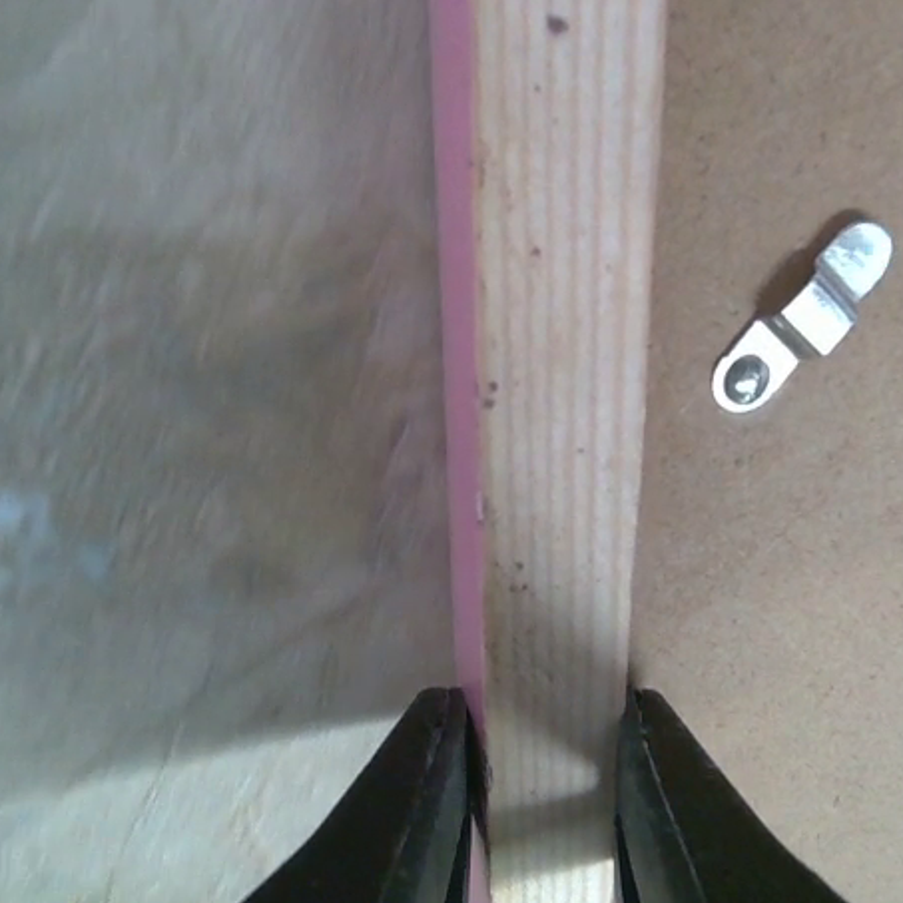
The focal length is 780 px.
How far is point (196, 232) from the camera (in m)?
0.074
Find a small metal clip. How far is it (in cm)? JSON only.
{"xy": [820, 315], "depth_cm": 8.5}
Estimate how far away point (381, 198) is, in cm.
7.7
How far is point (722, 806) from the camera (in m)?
0.063
